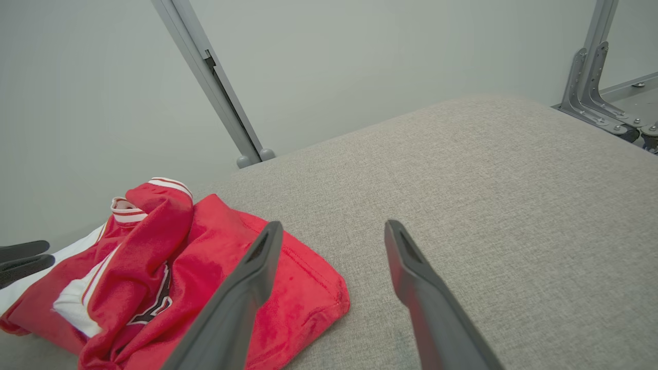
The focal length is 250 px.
<question>Is the point at (x=244, y=325) more remote from the camera than the point at (x=592, y=302)?</question>
<answer>Nope</answer>
<question>Is the point at (x=271, y=63) or the point at (x=588, y=298) the nearer one?</question>
<answer>point at (x=588, y=298)</answer>
<question>What depth does the camera see the point at (x=480, y=44) at (cm)? Digits only.</question>
<answer>62.8</answer>
<question>For this image, determine the depth of the point at (x=260, y=72). (in cm) Digits only.</question>
<answer>59.4</answer>
<question>Give me the depth of the point at (x=546, y=129). (in cm) Digits only.</question>
<answer>27.5</answer>
